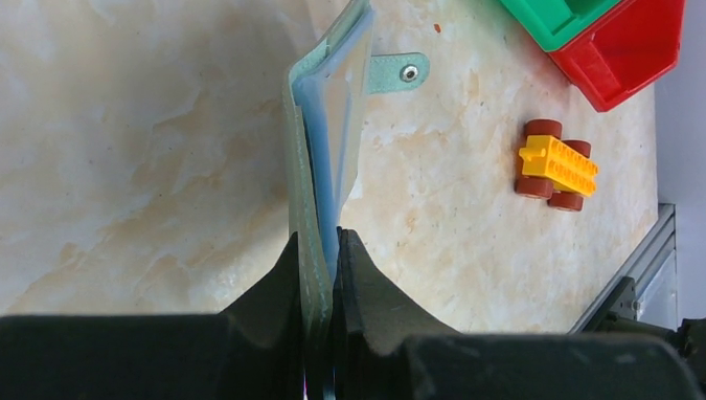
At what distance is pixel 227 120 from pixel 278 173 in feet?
0.120

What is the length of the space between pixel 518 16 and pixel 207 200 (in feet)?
0.805

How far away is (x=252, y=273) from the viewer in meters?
0.214

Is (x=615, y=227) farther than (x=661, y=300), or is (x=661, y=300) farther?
(x=661, y=300)

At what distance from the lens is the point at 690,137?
667 mm

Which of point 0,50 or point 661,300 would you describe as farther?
point 661,300

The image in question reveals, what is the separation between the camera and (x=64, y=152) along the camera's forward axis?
6.09 inches

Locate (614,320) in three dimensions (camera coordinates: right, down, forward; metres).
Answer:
(0.290, 0.134, 0.522)

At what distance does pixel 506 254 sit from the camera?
381mm

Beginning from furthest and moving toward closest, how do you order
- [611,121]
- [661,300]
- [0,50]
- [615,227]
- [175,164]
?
[661,300] → [615,227] → [611,121] → [175,164] → [0,50]

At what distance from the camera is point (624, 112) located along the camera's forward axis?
550 mm

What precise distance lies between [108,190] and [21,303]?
0.157ft

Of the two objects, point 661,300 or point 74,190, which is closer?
point 74,190

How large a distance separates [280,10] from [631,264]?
23.05 inches

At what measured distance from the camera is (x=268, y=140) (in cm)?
21.3

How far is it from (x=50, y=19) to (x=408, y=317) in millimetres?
157

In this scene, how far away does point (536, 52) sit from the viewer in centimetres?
38.7

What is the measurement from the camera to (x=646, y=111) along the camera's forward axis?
609 mm

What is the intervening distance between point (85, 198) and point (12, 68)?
0.050 m

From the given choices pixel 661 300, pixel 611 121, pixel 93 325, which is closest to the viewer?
pixel 93 325

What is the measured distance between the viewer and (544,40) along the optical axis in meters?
0.330

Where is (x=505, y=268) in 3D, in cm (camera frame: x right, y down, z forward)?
(12.5, 5.6, 38.1)

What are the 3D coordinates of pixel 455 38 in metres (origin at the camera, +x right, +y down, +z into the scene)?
(0.069, -0.110, 0.307)
